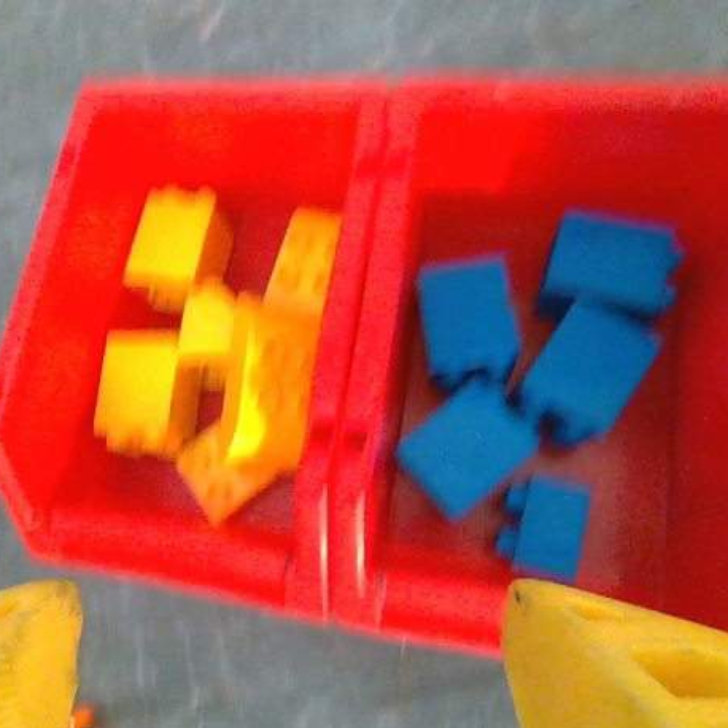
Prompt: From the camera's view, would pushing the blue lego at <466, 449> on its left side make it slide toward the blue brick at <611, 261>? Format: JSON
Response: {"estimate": "yes"}

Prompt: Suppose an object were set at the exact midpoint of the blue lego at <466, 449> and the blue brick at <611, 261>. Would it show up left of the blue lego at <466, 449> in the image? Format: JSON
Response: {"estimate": "no"}

